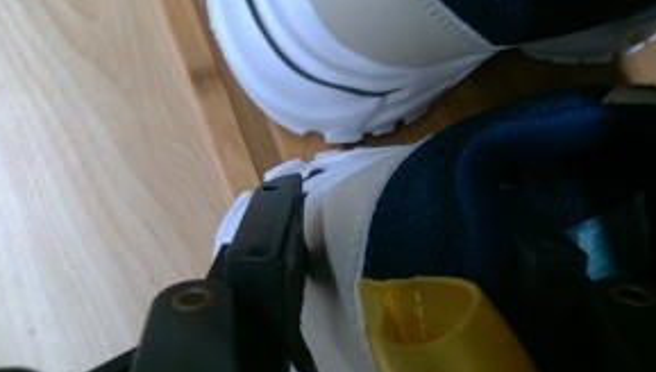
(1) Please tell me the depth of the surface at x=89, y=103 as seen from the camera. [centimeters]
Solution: 32.8 centimeters
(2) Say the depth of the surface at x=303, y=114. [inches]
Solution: 6.0 inches
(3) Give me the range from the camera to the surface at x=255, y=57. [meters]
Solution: 0.143 meters
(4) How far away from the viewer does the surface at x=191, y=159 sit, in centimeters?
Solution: 34.1 centimeters
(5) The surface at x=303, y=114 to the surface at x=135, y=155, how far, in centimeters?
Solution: 21.7 centimeters
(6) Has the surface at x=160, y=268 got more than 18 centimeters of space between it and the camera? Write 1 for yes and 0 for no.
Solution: 1
